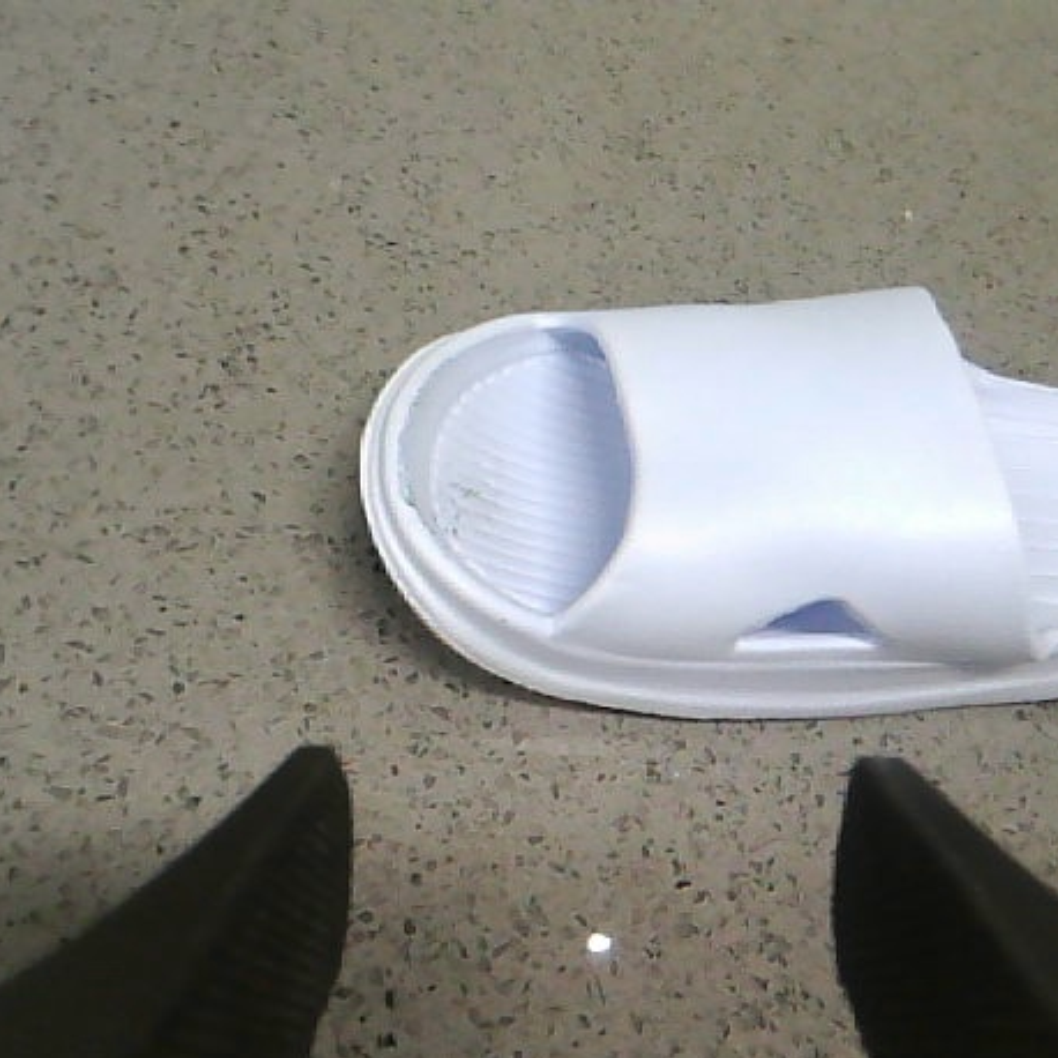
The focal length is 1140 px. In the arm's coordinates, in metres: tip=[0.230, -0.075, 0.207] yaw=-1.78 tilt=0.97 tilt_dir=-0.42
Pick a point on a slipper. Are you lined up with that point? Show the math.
Slipper: pixel (701, 509)
Spot straight below the gripper: (411, 1001)
Offset right in the image: about 0.037 m
Offset up in the image: about 0.082 m
Image right, in the arm's axes = (cos(yaw), sin(yaw)) = (cos(-1.78), sin(-1.78)) = (-0.208, -0.978)
Image up, in the arm's axes = (-sin(yaw), cos(yaw)) = (0.978, -0.208)
Move = offset right * image right + offset up * image up = 0.037 * (-0.208, -0.978) + 0.082 * (0.978, -0.208) = (0.073, -0.053) m
Target = tip + move = (0.230, -0.075) + (0.073, -0.053) = (0.303, -0.128) m
Length of the move = sqrt(0.073^2 + (-0.053)^2) = 0.090 m
Lined up (within 0.02 m)? 0.090 >= 0.02, so no
